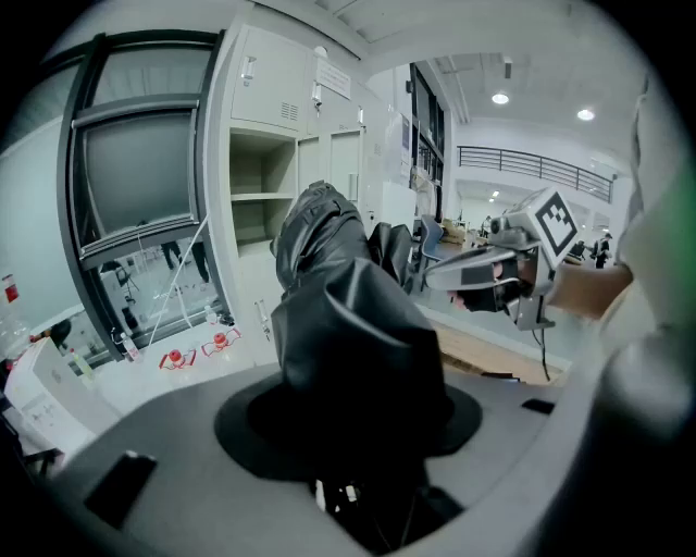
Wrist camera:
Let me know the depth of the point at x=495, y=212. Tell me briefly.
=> The point at x=495, y=212 lies at roughly 3.621 m from the camera.
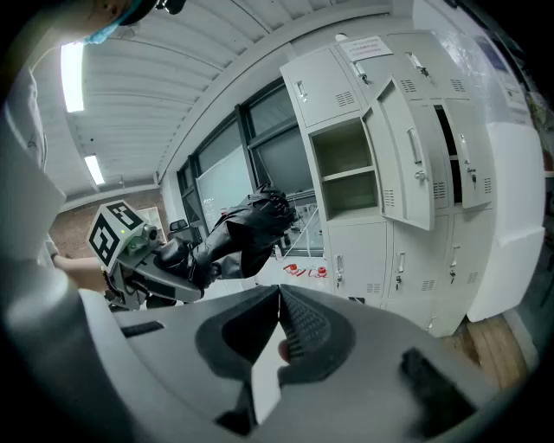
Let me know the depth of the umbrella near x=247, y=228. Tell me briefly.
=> The umbrella near x=247, y=228 lies at roughly 0.173 m from the camera.
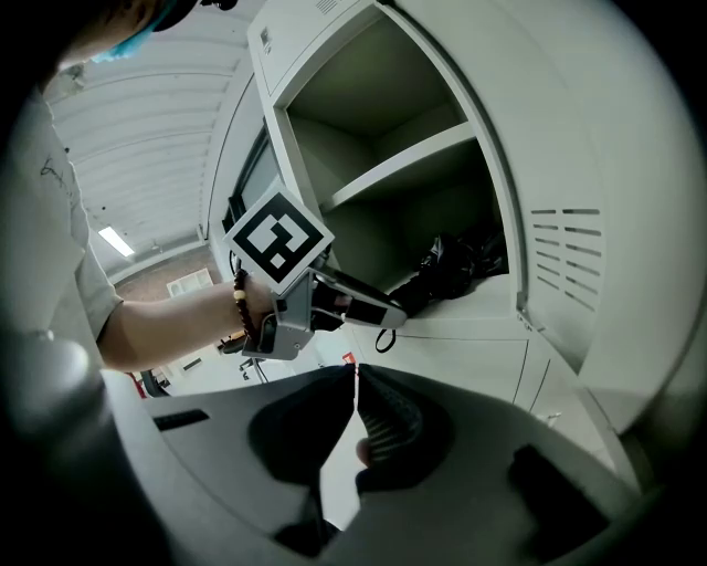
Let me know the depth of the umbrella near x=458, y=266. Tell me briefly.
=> The umbrella near x=458, y=266 lies at roughly 0.217 m from the camera.
